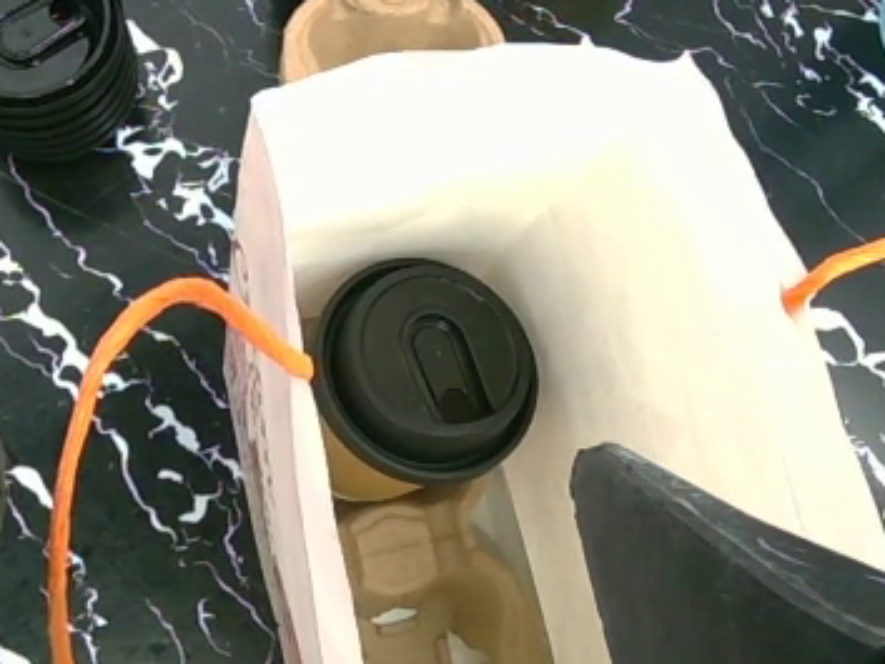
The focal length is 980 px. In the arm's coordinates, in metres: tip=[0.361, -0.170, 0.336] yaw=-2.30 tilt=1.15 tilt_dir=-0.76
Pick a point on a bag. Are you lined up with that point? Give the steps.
Bag: pixel (580, 176)
Where the gripper would land if lowered straight down: (273, 518)
Offset right in the picture: about 0.093 m
Offset up in the picture: about 0.107 m
Picture right, in the arm's axes = (cos(yaw), sin(yaw)) = (cos(-2.30), sin(-2.30)) = (-0.666, -0.746)
Picture up, in the arm's axes = (-sin(yaw), cos(yaw)) = (0.746, -0.666)
Move = offset right * picture right + offset up * picture up = 0.093 * (-0.666, -0.746) + 0.107 * (0.746, -0.666) = (0.018, -0.141) m
Goal = tip + move = (0.361, -0.170) + (0.018, -0.141) = (0.379, -0.311) m
Length of the move = sqrt(0.018^2 + (-0.141)^2) = 0.142 m
Lined up (within 0.02 m)? 0.142 >= 0.02, so no
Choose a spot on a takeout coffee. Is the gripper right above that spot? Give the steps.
Takeout coffee: pixel (422, 354)
Where the gripper would land if lowered straight down: (273, 518)
Offset right in the picture: about 0.059 m
Offset up in the picture: about 0.072 m
Picture right, in the arm's axes = (cos(yaw), sin(yaw)) = (cos(-2.30), sin(-2.30)) = (-0.666, -0.746)
Picture up, in the arm's axes = (-sin(yaw), cos(yaw)) = (0.746, -0.666)
Move = offset right * picture right + offset up * picture up = 0.059 * (-0.666, -0.746) + 0.072 * (0.746, -0.666) = (0.014, -0.092) m
Goal = tip + move = (0.361, -0.170) + (0.014, -0.092) = (0.375, -0.262) m
Length of the move = sqrt(0.014^2 + (-0.092)^2) = 0.093 m
Lined up (within 0.02 m)? 0.093 >= 0.02, so no
